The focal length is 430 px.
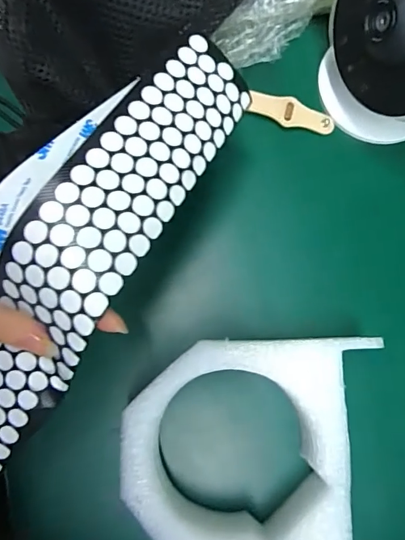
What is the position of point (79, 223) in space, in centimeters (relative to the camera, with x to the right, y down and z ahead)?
(-5.3, -2.0, 18.4)

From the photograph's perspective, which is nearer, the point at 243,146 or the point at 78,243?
the point at 78,243

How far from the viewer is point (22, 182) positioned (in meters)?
0.188

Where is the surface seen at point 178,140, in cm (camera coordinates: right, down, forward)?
(-1.2, -6.3, 20.6)

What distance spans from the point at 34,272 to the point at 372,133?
238 millimetres

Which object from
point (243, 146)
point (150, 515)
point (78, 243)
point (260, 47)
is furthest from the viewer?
point (243, 146)

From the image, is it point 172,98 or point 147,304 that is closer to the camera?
point 172,98

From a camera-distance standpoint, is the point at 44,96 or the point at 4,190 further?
the point at 44,96

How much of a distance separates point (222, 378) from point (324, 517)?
0.092m

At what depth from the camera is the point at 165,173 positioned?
0.200 metres

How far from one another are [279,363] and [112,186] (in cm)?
12.8

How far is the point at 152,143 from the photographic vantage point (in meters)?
0.199

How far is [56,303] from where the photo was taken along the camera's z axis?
18.4 centimetres

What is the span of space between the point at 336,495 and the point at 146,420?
0.345ft

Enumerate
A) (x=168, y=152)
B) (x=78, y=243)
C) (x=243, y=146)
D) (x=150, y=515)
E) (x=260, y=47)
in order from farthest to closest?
(x=243, y=146)
(x=260, y=47)
(x=150, y=515)
(x=168, y=152)
(x=78, y=243)

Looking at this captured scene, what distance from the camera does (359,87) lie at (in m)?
0.257

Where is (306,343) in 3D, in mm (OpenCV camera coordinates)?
(57, 40, 238)

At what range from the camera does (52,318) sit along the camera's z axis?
7.47 inches

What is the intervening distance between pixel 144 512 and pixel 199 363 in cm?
7.8

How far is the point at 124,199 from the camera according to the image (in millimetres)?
191

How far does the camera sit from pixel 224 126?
22.2cm

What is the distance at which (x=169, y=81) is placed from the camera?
20.8 cm

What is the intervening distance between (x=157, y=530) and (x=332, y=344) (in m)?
0.131
